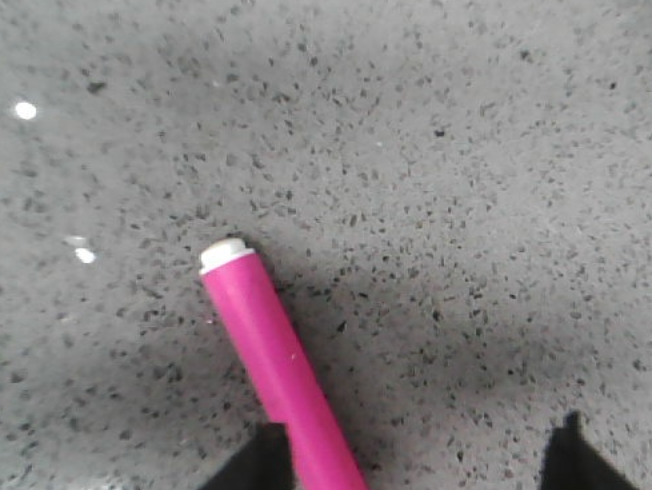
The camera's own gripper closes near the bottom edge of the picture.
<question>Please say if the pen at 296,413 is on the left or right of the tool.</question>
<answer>left</answer>
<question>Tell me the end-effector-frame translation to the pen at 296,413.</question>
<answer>left 0.033 m, then down 0.022 m, then forward 0.057 m</answer>
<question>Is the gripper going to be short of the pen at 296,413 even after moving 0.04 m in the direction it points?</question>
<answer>yep</answer>
